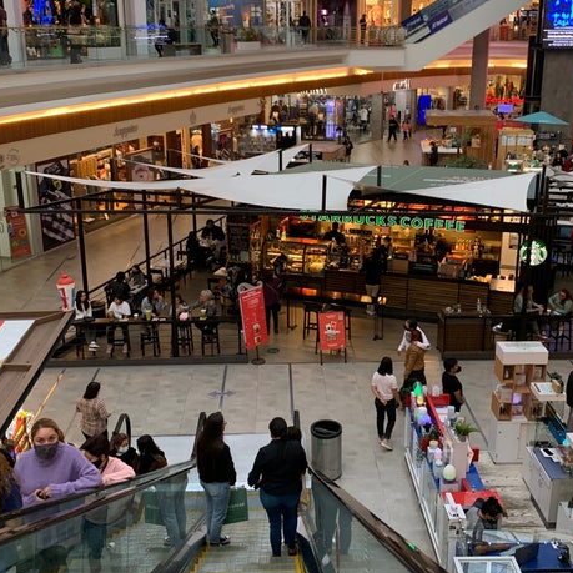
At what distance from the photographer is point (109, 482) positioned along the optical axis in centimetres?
573

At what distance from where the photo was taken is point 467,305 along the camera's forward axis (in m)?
13.8

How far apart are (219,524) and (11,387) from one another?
7.61 ft

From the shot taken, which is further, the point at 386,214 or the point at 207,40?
the point at 207,40

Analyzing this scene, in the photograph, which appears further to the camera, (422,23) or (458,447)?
(422,23)

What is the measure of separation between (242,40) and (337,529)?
17130 mm

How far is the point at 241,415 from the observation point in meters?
10.6

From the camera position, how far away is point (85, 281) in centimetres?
1242

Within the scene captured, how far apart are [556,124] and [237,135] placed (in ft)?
41.7

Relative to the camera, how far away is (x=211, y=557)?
261 inches

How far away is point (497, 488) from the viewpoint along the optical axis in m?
8.81

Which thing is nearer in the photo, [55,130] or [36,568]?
[36,568]

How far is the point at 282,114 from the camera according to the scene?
32934 mm

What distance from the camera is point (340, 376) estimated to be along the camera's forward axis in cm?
1189

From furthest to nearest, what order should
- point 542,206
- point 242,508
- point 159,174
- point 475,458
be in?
point 159,174
point 542,206
point 475,458
point 242,508

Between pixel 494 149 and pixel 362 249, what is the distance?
513 inches

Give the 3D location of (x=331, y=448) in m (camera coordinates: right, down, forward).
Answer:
(0.53, 1.92, 8.99)

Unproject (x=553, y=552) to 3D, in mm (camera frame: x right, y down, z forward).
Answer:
(2156, 2143, 6115)

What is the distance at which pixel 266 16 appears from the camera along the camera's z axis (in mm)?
31439

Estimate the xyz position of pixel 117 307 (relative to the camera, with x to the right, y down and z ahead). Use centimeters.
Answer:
(-277, 35, 1245)

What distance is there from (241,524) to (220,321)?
522 centimetres

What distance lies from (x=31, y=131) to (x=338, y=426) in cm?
985

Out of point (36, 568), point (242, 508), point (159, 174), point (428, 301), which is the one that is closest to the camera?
point (36, 568)
